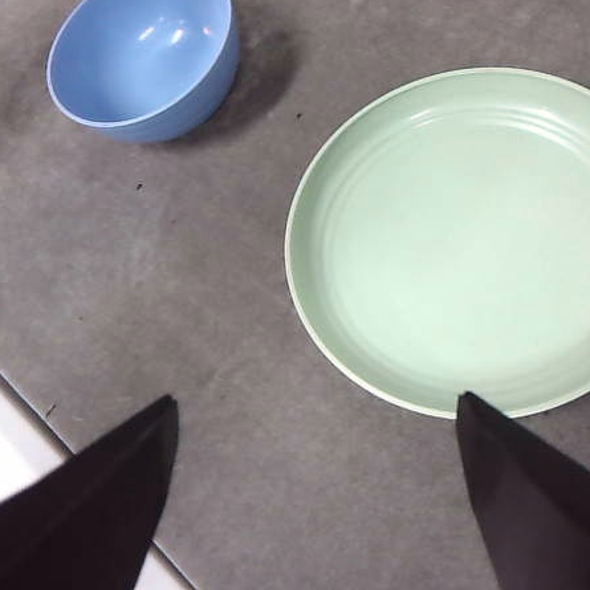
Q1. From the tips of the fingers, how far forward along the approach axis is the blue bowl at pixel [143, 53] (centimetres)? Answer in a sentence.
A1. Along where the gripper points, the separation between its tips and the blue bowl at pixel [143, 53] is 37.0cm.

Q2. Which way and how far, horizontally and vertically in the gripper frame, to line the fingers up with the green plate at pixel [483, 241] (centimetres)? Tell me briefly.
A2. Shift 9.2cm right and 3.3cm down.

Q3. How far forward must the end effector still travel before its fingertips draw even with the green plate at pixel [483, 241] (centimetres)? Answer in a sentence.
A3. The green plate at pixel [483, 241] lies ahead of the gripper tips, along the gripper axis, by 20.9cm.

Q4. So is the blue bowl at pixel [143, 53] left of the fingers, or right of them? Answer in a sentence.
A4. Measured against the claw, the blue bowl at pixel [143, 53] lies left.

